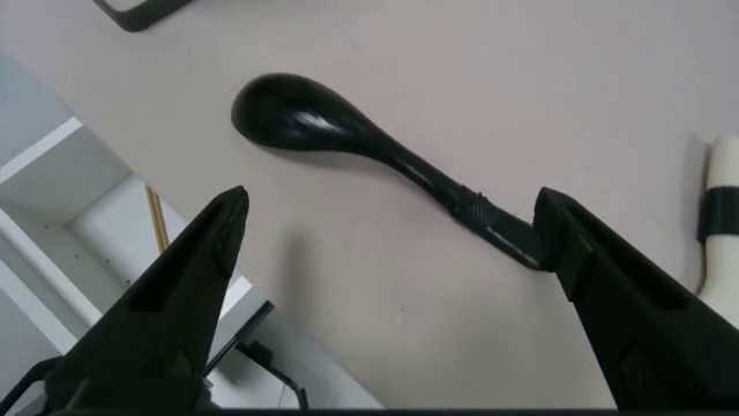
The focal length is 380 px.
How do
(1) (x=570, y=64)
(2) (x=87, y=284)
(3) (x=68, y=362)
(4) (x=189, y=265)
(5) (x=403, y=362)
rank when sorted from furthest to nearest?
1. (2) (x=87, y=284)
2. (1) (x=570, y=64)
3. (5) (x=403, y=362)
4. (4) (x=189, y=265)
5. (3) (x=68, y=362)

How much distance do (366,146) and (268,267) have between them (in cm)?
5.8

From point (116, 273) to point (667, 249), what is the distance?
0.627 metres

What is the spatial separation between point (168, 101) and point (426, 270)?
12.6cm

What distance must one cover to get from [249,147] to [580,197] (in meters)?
0.139

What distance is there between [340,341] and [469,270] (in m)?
0.055

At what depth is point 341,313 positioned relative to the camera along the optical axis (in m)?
0.135

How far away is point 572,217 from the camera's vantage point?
0.326 ft

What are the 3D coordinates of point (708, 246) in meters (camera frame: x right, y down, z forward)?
(0.144, 0.016, 0.156)

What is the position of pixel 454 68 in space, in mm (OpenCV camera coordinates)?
(41, -65, 174)

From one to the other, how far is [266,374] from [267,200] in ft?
1.906

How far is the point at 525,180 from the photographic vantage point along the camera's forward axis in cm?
15.9

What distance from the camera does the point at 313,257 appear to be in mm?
140

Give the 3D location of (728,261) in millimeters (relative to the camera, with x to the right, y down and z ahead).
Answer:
(144, 21, 148)

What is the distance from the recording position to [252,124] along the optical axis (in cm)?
14.6

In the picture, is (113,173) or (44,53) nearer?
(44,53)

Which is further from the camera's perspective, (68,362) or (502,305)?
(502,305)

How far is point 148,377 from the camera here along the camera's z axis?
0.064m

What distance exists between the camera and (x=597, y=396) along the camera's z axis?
134 mm

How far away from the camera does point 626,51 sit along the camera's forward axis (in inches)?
7.45

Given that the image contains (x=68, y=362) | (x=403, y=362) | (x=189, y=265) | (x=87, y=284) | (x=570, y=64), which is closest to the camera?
(x=68, y=362)

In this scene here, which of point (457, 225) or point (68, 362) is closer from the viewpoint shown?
point (68, 362)

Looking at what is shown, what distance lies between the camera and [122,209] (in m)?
0.563
